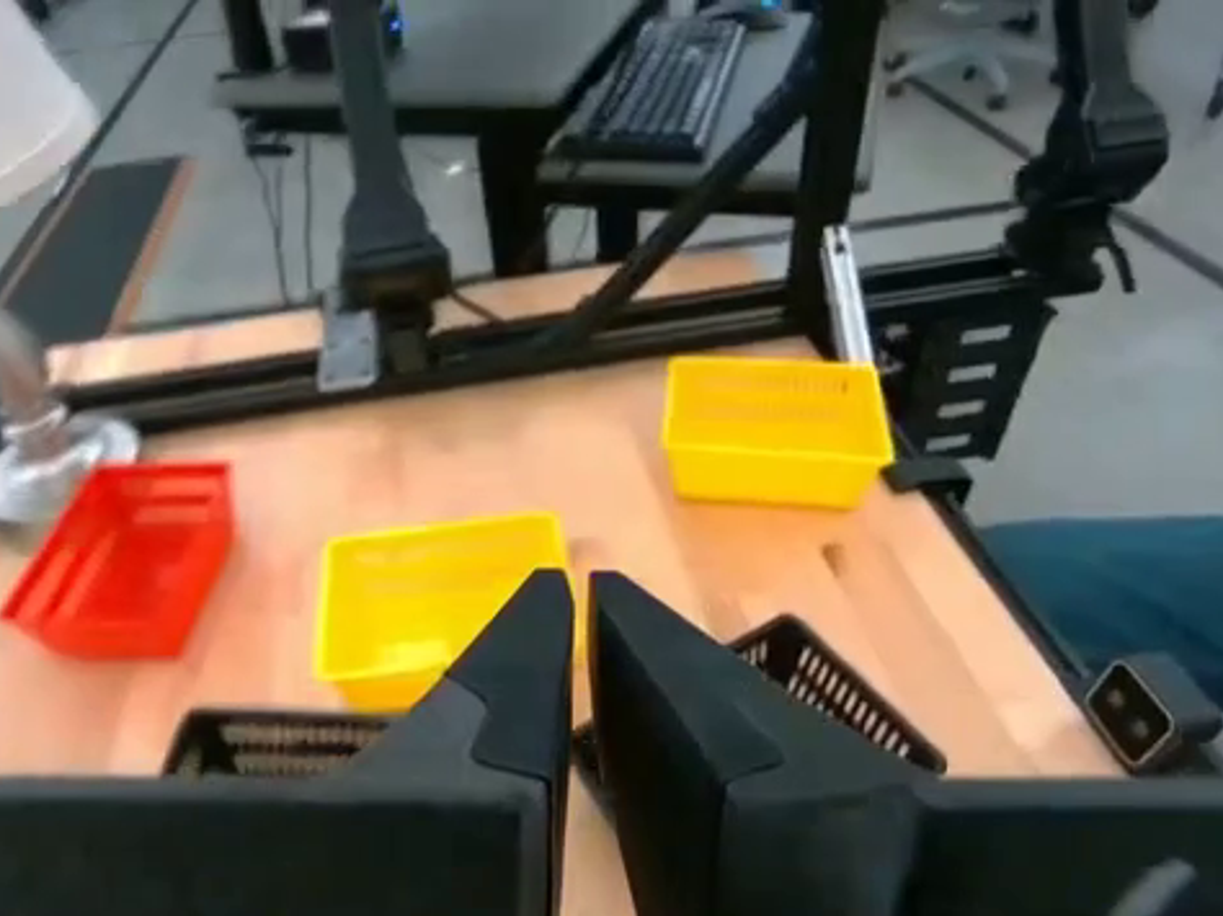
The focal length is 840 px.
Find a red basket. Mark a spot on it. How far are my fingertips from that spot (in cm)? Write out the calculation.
Where the fingertips would meet: at (577, 619), depth ≈ 11.0 cm
Red basket: at (122, 571), depth ≈ 62.1 cm
Ahead = object depth − fingertip depth = 62.1 − 11.0 = 51.1 cm
Right of the fingertips ≈ -29.1 cm
Down from the fingertips ≈ 5.4 cm
Straight-line distance = √(ahead² + right² + down²) = √(51.1² + (-29.1)² + 5.4²) = 59.1 cm
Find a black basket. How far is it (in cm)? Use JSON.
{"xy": [267, 744], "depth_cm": 46.2}
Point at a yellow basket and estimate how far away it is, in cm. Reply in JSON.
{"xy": [777, 421], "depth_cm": 67.0}
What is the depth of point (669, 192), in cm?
92.3
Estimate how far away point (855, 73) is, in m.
0.615
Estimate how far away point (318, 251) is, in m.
2.935
